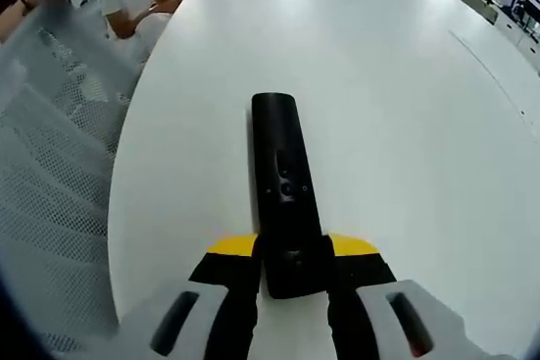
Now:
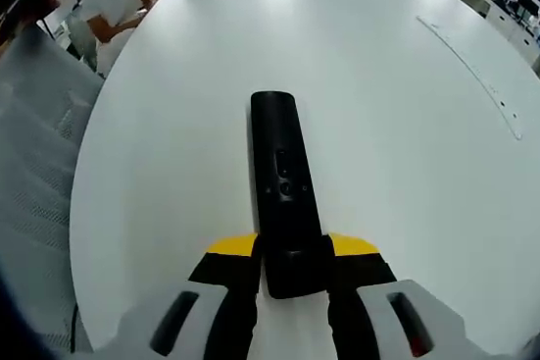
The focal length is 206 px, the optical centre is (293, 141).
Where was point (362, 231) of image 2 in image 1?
[453, 218]
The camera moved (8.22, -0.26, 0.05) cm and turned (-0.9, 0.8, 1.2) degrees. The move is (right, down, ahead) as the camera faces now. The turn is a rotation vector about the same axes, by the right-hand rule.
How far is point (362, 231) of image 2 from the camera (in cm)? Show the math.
Match in image 1: (453, 218)
Lens distortion: too large to triangulate
Depth by eye ≈ 12.3 cm
